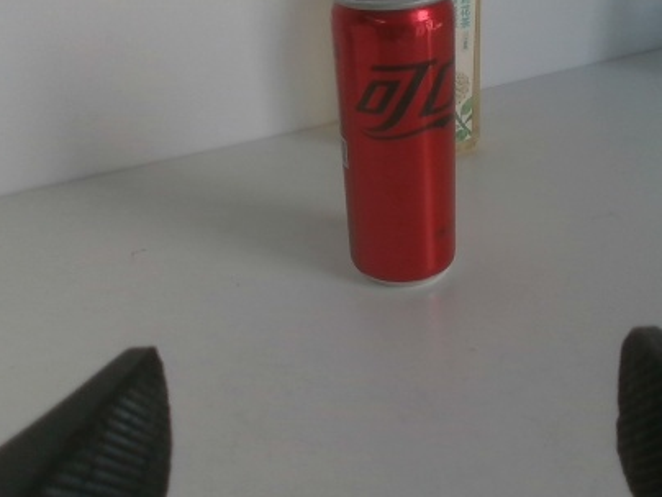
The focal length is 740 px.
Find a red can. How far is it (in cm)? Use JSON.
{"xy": [394, 10], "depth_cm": 31.4}
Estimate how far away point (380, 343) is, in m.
0.357
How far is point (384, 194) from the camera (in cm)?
36.4
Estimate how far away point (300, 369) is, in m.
0.344
